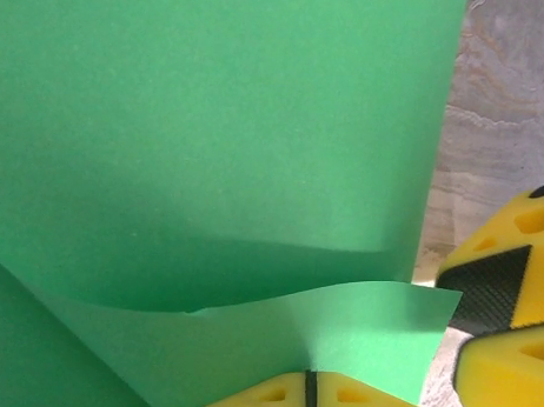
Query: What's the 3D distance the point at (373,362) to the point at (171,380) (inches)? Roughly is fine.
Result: approx. 2 inches
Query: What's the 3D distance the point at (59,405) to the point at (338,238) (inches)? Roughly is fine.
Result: approx. 2 inches
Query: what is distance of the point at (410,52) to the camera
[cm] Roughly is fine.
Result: approx. 10 centimetres
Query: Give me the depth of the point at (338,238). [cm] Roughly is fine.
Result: approx. 10 centimetres
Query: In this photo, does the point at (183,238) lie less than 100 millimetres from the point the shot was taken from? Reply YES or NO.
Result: YES
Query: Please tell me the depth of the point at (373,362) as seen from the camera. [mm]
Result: approx. 104 millimetres
